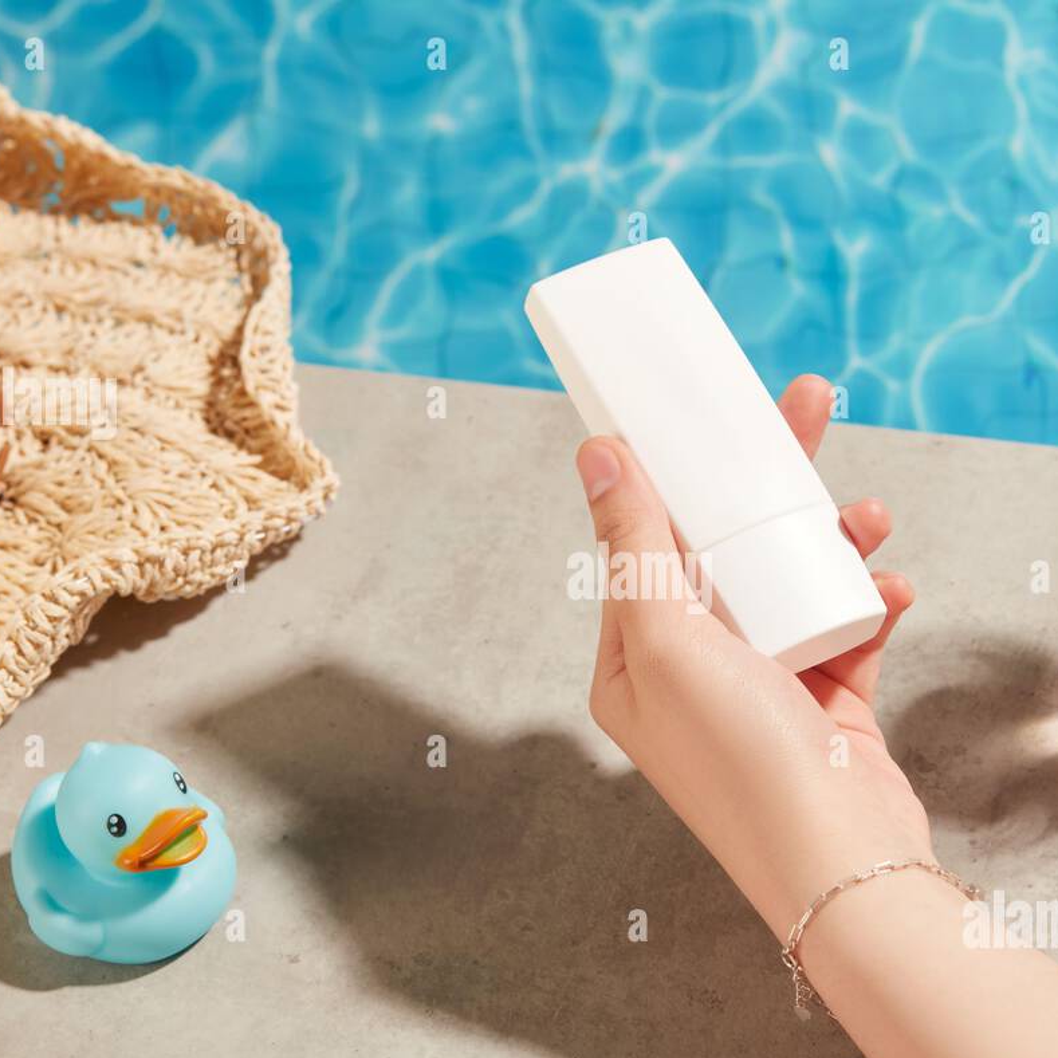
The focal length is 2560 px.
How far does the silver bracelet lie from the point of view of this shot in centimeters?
66.1 cm

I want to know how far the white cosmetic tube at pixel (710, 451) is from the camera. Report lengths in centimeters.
71.6 cm

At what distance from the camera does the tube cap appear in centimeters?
70.9 cm

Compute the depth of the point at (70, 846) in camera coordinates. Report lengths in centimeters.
71.6 cm

